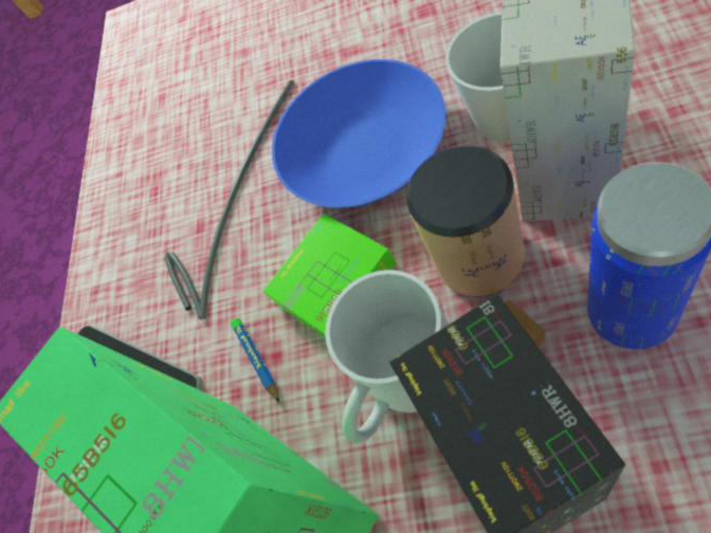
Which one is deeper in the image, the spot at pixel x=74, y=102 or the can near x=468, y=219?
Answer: The spot at pixel x=74, y=102
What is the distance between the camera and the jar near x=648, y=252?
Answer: 29.1 cm
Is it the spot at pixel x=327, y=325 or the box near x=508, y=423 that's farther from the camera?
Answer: The spot at pixel x=327, y=325
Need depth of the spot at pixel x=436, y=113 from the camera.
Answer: 53.4 cm
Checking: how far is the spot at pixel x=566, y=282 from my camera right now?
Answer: 45.2 cm
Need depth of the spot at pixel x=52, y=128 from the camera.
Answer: 212.3 cm
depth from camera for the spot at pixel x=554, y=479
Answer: 25.0 cm
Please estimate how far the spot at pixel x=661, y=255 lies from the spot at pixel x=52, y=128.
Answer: 226.7 cm
